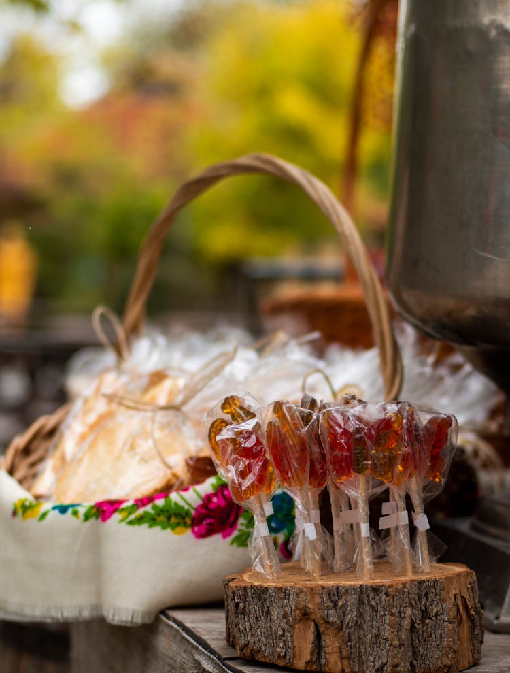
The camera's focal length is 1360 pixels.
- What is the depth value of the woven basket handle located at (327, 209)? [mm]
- I'd estimate 1203 millimetres.
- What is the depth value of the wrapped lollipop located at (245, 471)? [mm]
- I'd estimate 985 millimetres.
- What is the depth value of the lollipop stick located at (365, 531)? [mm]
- I'd estimate 974 millimetres.
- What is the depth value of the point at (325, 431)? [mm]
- I'd estimate 961 millimetres.
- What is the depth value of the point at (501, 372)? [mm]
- I'd estimate 1159 millimetres.
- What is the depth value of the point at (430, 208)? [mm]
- I'd estimate 1118 millimetres.
